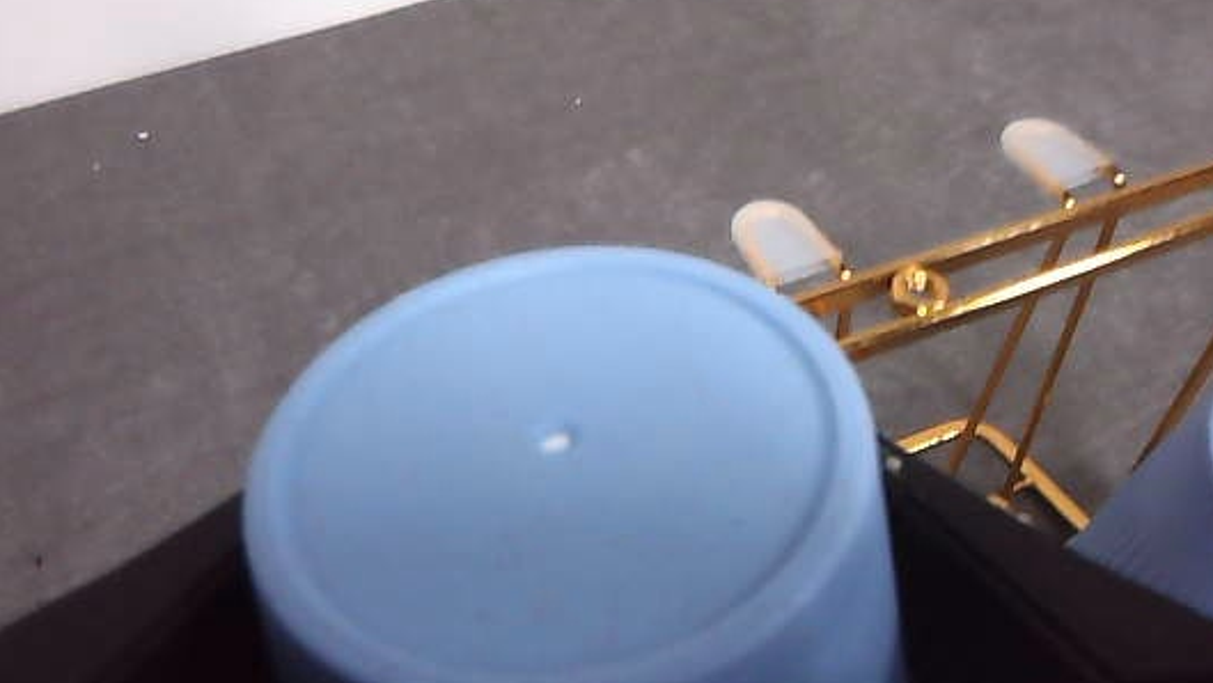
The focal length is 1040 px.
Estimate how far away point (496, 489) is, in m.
0.091
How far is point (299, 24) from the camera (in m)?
0.587
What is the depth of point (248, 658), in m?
0.101
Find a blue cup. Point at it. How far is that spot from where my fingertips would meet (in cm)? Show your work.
Where the fingertips would meet: at (598, 470), depth ≈ 13.3 cm
Blue cup: at (569, 532), depth ≈ 8.7 cm
Ahead = object depth - fingertip depth = 8.7 - 13.3 = -4.6 cm
Right of the fingertips ≈ -0.2 cm
Down from the fingertips ≈ -0.4 cm
Total distance = sqrt(ahead^2 + right^2 + down^2) = sqrt((-4.6)^2 + (-0.2)^2 + (-0.4)^2) = 4.6 cm
